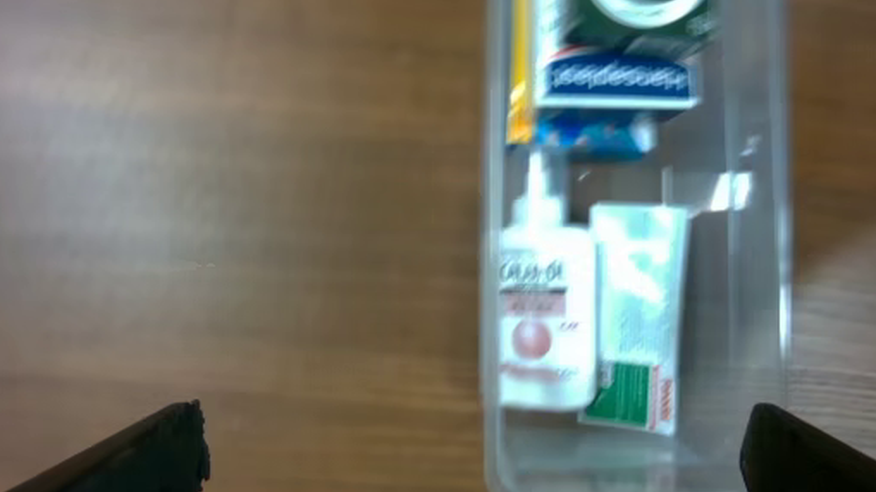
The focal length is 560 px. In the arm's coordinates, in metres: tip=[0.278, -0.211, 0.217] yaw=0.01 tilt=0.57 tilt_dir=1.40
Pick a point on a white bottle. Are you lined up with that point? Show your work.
White bottle: pixel (548, 248)
Going straight down, the gripper lands at: (428, 334)
Offset right in the picture ≈ 0.058 m
Offset up in the picture ≈ 0.047 m
Picture right, in the arm's axes = (cos(yaw), sin(yaw)) = (cos(0.01), sin(0.01)) = (1.000, 0.010)
Picture up, in the arm's axes = (-sin(yaw), cos(yaw)) = (-0.010, 1.000)
Move = offset right × picture right + offset up × picture up = 0.058 × (1.000, 0.010) + 0.047 × (-0.010, 1.000) = (0.058, 0.048) m
Goal = tip + move = (0.278, -0.211) + (0.058, 0.048) = (0.336, -0.163) m
Distance to move = √(0.058² + 0.048²) = 0.075 m
Lined up (within 0.02 m)? 0.075 ≥ 0.02, so no
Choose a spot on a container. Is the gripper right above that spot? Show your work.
Container: pixel (570, 468)
Going straight down, the gripper lands at: (428, 334)
Offset right in the picture ≈ 0.084 m
Offset up in the picture ≈ -0.078 m
Picture right, in the arm's axes = (cos(yaw), sin(yaw)) = (cos(0.01), sin(0.01)) = (1.000, 0.010)
Picture up, in the arm's axes = (-sin(yaw), cos(yaw)) = (-0.010, 1.000)
Move = offset right × picture right + offset up × picture up = 0.084 × (1.000, 0.010) + (-0.078) × (-0.010, 1.000) = (0.085, -0.077) m
Goal = tip + move = (0.278, -0.211) + (0.085, -0.077) = (0.363, -0.288) m
Distance to move = √(0.085² + (-0.077)²) = 0.115 m
Lined up (within 0.02 m)? 0.115 ≥ 0.02, so no
